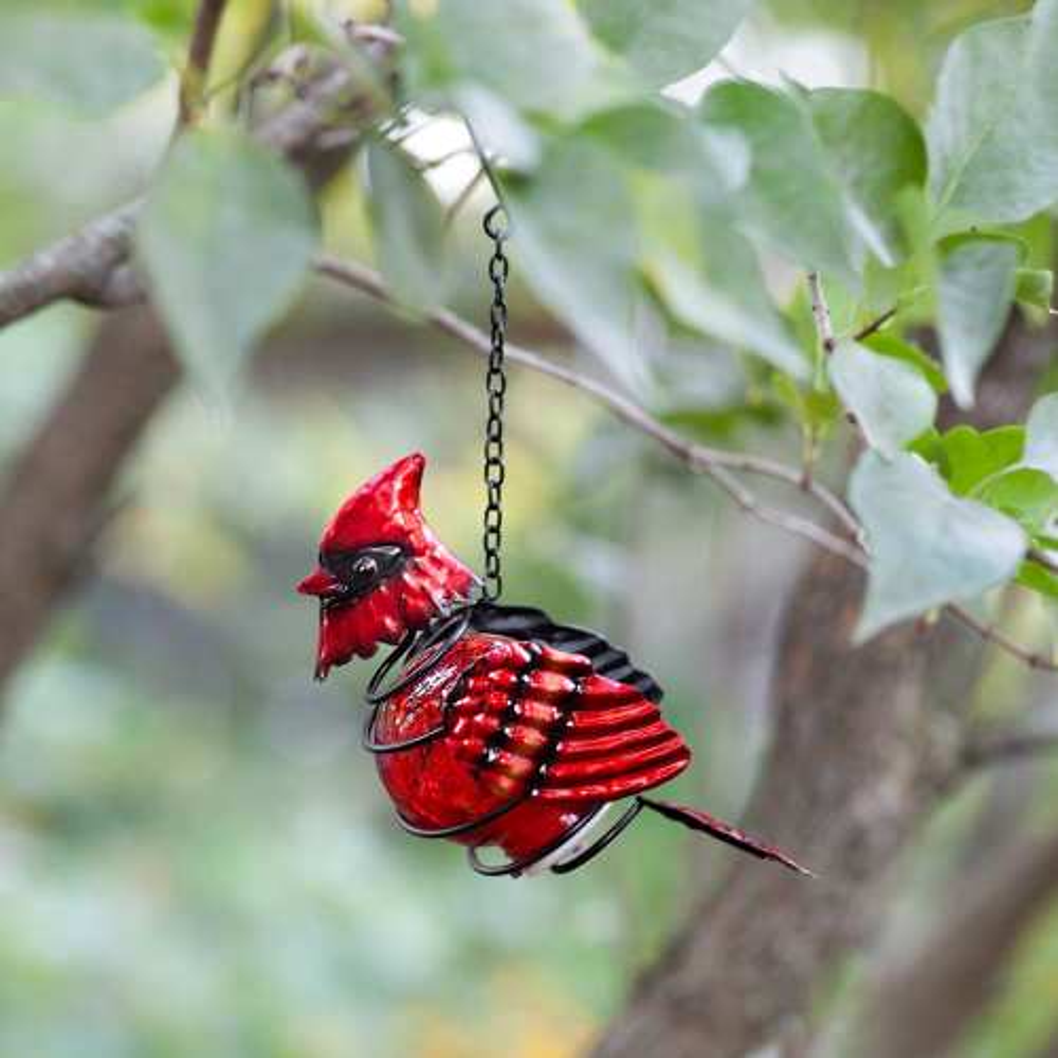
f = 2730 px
Question: gripper aperture needed for the tree branch at (633, 417)?
Answer: Approximately 0.7 cm.

Question: I'd like the real length of the cardinal bird ornament at (489, 697), please.
Answer: Approximately 16.0 cm.

Question: Give your best guess for how wide the bird wing at (559, 726) is.
Answer: Approximately 4.0 cm.

Question: Camera-to-tree branch at (633, 417) range?
Answer: Approximately 82.8 cm.

